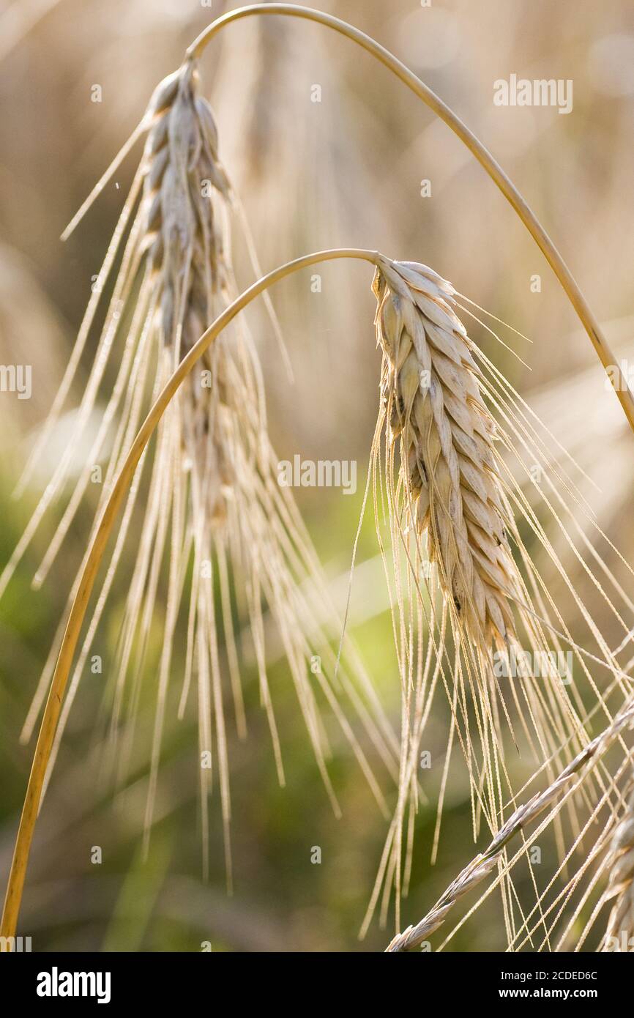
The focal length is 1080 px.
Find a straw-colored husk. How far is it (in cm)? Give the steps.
Pixel: (445, 447)
Edge pixels: (402, 264), (490, 636)
Size in pixels = √((490 - 402)² + (636 - 264)²) = 382 px
Physical size ≈ 7.0 cm
Distance from the camera = focal length × physical size / size in pixels = 1080 × 7.0 / 382 = 19.8 cm
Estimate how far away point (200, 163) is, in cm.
22.5
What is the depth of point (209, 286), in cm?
22.4
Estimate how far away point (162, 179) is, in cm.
22.5
